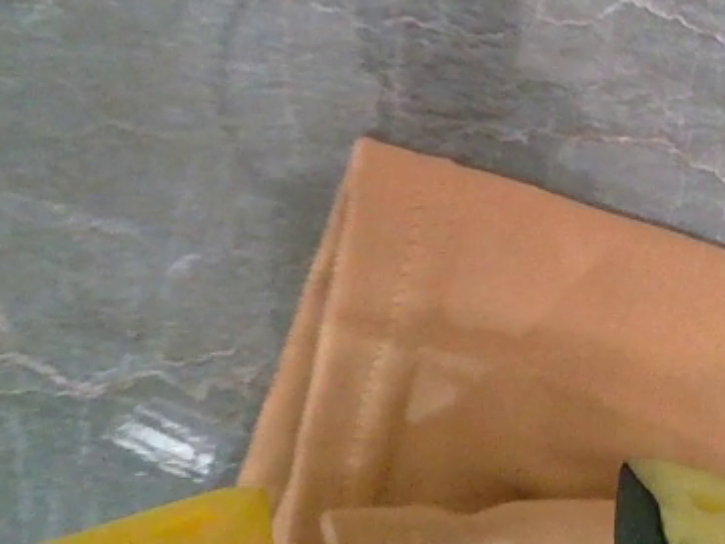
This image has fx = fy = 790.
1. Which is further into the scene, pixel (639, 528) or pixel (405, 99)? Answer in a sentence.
That would be pixel (405, 99).
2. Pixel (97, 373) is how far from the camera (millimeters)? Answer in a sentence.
I'd say 155 millimeters.
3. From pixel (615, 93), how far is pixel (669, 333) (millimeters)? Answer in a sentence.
I'd say 44 millimeters.
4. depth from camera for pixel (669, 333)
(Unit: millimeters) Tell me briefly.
Close to 140 millimeters.
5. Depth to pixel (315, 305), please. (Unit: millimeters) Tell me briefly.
Roughly 146 millimeters.
